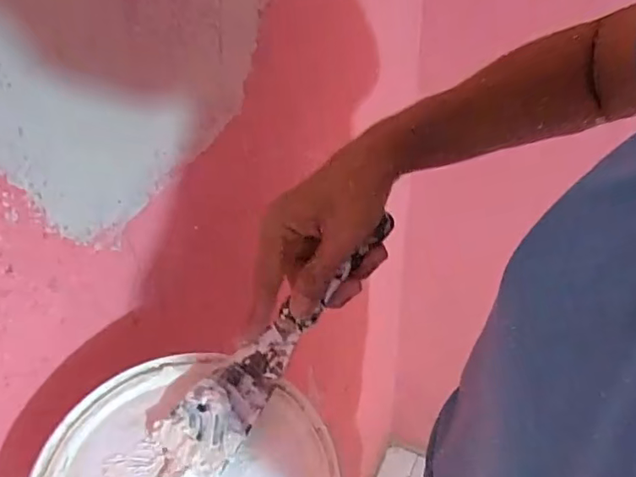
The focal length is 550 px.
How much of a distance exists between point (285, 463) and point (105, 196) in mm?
224

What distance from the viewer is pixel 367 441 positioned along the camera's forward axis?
2016 mm

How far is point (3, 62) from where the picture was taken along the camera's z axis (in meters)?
0.294

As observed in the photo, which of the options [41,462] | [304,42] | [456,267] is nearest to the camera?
[41,462]

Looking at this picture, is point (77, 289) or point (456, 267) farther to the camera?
point (456, 267)

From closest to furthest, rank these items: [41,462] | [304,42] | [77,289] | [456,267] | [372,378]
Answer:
[41,462] < [77,289] < [304,42] < [456,267] < [372,378]

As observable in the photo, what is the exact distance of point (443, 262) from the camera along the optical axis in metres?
1.577

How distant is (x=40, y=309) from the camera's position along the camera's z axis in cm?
35.9

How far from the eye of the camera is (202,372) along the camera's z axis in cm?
35.5

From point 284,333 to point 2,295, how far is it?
171 millimetres

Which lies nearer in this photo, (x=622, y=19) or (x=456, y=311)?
(x=622, y=19)

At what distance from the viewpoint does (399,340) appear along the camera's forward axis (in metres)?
1.821

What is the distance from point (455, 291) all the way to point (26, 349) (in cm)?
143.3

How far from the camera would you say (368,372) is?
74.87 inches

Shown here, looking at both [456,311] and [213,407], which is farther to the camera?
[456,311]

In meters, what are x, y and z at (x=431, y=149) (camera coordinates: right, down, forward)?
(0.082, -0.062, 0.402)

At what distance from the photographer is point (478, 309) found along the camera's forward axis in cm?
169.6

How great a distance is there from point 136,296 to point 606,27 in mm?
409

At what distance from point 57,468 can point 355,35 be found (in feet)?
2.300

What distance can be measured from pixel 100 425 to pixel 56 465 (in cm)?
3.2

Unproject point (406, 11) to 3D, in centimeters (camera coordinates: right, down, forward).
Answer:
(14.1, -35.1, 89.9)

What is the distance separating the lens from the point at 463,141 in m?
0.408

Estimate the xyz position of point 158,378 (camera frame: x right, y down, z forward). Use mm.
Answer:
(-105, 94, 353)
